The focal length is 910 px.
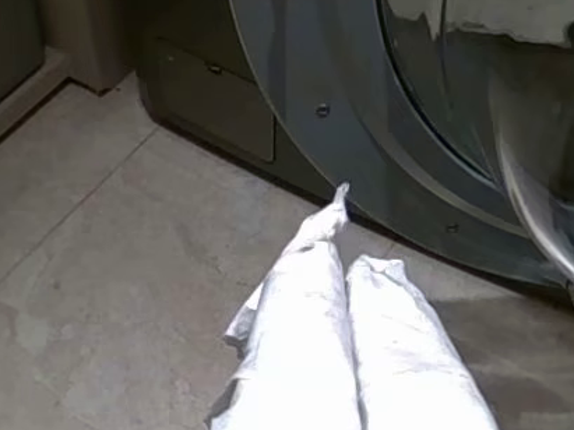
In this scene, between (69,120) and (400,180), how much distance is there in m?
0.728

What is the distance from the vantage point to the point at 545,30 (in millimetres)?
519

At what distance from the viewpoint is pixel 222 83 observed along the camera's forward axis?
1.052 m

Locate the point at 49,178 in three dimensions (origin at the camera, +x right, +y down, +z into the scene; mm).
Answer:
(-296, -44, 1139)

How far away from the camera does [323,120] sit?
54.3cm

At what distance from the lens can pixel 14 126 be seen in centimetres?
119.5

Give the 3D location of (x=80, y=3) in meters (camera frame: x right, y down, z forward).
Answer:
(-0.244, -0.245, 1.100)

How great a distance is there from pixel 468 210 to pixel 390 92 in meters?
0.106

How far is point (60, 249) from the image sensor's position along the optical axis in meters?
1.070

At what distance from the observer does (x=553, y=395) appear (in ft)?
3.142

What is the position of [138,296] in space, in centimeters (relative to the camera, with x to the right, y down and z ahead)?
(-16.9, 9.3, 103.0)

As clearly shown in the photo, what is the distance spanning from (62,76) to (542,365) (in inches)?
27.52

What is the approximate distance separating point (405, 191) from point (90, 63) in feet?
2.303

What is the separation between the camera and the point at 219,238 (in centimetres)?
108.5

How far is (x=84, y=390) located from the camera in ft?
3.125

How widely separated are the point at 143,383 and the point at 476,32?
0.582 meters

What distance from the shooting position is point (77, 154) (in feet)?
3.818
